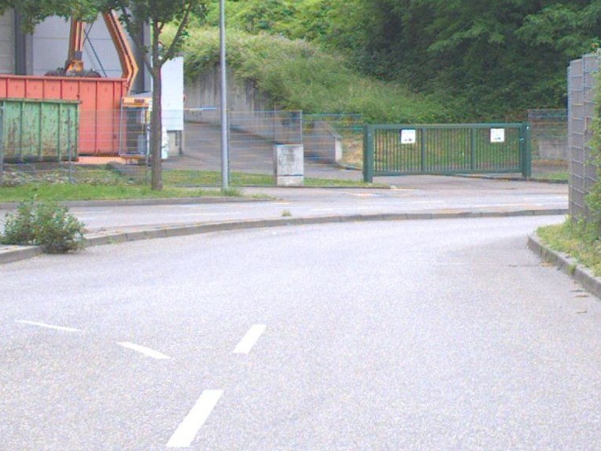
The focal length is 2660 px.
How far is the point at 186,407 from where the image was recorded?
49.0 ft

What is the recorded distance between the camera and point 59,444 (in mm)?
13149

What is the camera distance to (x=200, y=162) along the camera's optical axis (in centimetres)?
7484

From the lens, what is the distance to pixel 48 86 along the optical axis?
79.7 m

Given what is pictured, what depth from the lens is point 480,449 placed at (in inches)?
513

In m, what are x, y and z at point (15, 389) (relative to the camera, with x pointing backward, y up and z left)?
(-15.95, -0.96, 1.69)

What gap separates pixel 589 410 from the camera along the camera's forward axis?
49.0ft

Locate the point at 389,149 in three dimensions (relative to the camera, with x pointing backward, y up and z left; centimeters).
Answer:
(-7555, 214, -254)

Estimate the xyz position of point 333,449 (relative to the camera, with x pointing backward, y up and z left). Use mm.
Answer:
(-12955, -1083, -159)

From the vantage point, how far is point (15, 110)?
7001 cm

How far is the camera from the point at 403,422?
14.2m

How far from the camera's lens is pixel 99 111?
72.7 metres
